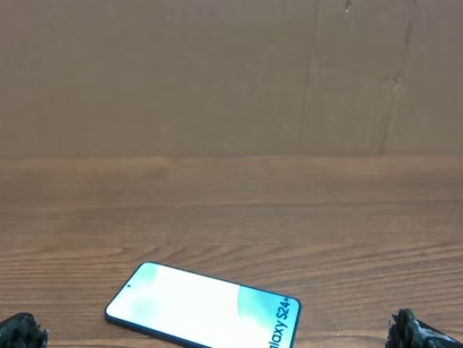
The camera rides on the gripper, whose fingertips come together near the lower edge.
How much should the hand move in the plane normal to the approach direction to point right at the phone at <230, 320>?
0.9 centimetres to the right / 14.7 centimetres down.
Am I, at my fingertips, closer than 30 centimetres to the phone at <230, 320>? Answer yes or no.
Yes.
